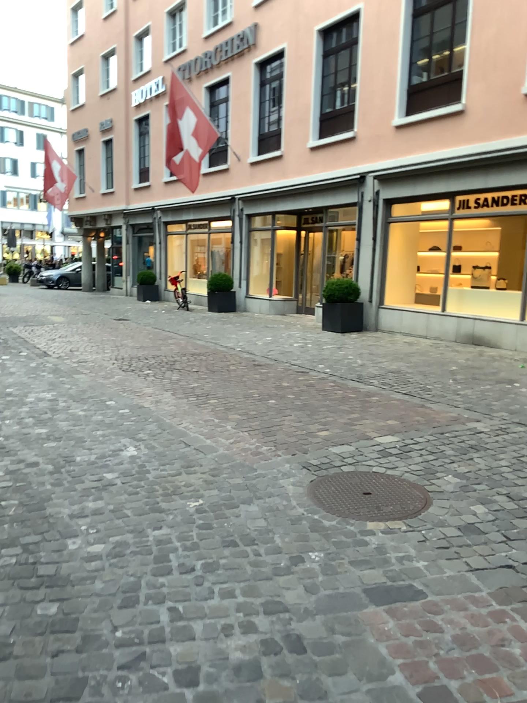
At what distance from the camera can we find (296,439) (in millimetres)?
4500

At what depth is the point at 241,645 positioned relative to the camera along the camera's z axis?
2057mm

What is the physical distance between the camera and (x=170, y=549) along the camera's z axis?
2723 mm

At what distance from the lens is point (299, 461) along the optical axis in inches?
158

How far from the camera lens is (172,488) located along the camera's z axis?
11.4ft

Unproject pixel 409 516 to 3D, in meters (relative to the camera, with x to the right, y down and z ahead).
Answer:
(0.79, 0.93, 3.15)

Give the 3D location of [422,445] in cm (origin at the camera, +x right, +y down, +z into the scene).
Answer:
(120, 75, 435)

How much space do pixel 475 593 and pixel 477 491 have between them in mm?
1133

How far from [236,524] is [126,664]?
1138mm

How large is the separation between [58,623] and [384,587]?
4.28 feet

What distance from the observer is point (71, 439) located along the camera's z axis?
4.30 meters

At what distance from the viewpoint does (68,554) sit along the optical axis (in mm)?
2631

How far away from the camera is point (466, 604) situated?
2340 mm

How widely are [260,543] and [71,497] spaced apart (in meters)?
1.16

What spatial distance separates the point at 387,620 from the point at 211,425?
278 centimetres

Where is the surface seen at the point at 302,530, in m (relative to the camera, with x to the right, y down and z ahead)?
(0.20, 0.96, 2.99)

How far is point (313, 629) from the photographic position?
2170 mm
